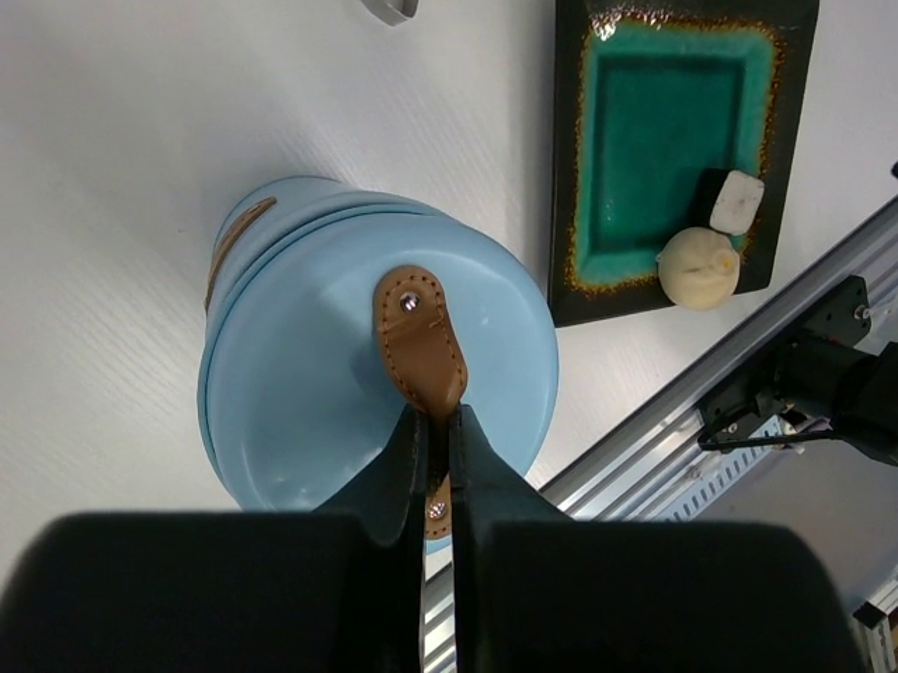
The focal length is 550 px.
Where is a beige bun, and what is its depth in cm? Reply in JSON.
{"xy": [699, 260], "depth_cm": 36.7}
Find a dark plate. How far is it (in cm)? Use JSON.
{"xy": [675, 90], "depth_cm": 35.8}
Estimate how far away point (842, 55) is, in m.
0.416
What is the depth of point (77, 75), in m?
0.247
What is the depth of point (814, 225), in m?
0.462
